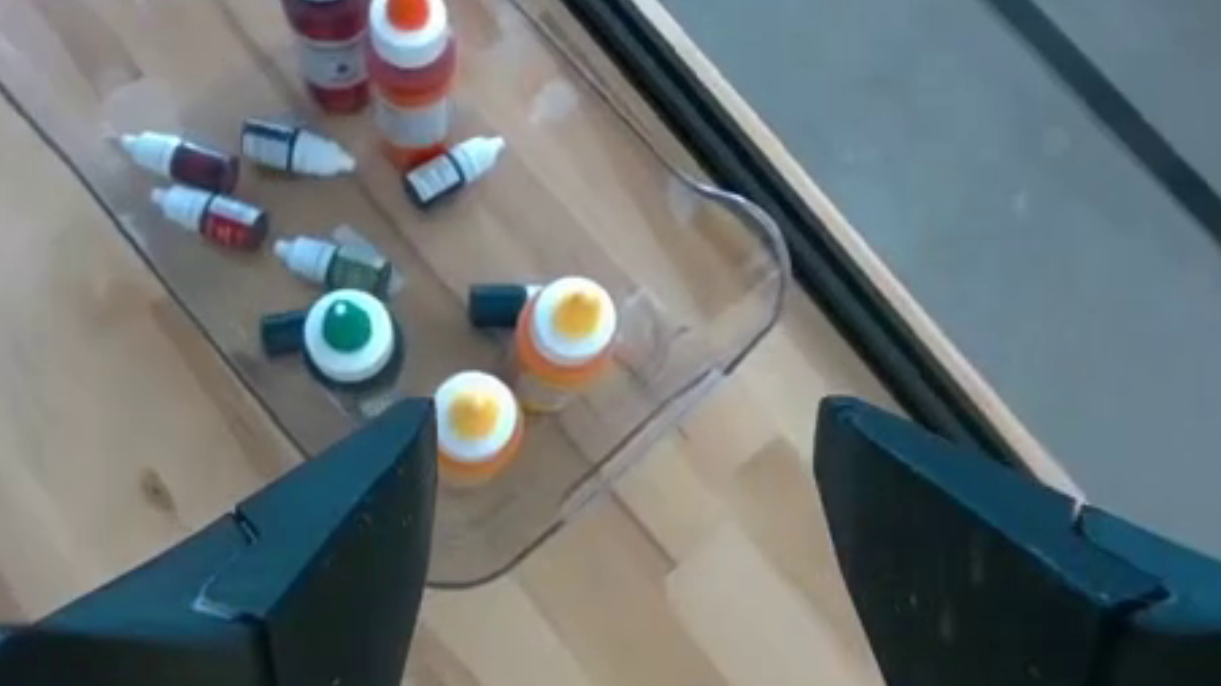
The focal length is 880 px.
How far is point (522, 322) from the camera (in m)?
0.302
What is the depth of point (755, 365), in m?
0.399
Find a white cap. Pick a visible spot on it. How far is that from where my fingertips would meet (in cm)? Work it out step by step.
Where the fingertips would meet: pixel (651, 450), depth ≈ 10.9 cm
White cap: pixel (474, 392), depth ≈ 27.0 cm
Ahead = object depth − fingertip depth = 27.0 − 10.9 = 16.1 cm
Right of the fingertips ≈ -3.9 cm
Down from the fingertips ≈ 1.0 cm
Distance = √(ahead² + right² + down²) = √(16.1² + (-3.9)² + 1.0²) = 16.6 cm
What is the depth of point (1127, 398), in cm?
138.5
